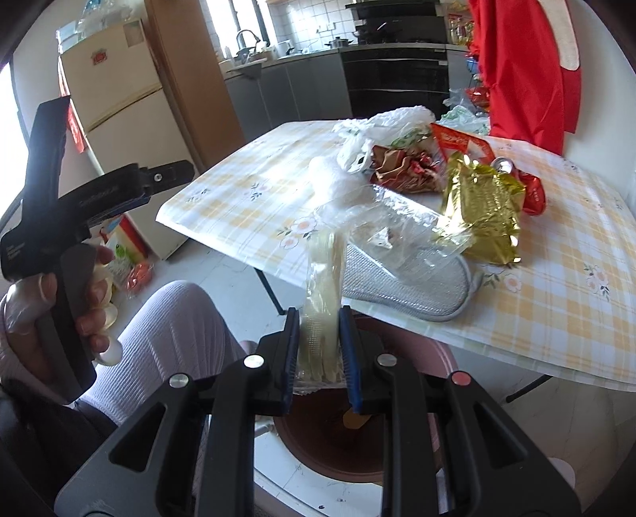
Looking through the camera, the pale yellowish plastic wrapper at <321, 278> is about fourteen centimetres away.
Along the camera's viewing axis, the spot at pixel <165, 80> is eighty-three centimetres out.
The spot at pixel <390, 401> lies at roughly seven centimetres from the camera.
